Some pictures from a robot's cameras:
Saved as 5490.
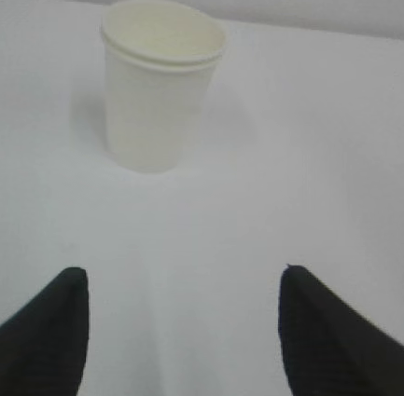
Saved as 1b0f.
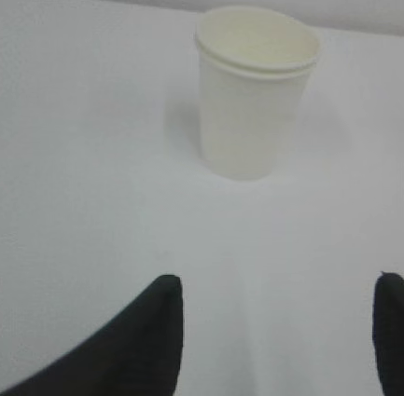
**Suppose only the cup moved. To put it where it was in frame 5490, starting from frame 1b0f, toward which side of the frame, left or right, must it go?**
Left

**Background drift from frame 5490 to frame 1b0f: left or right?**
Right

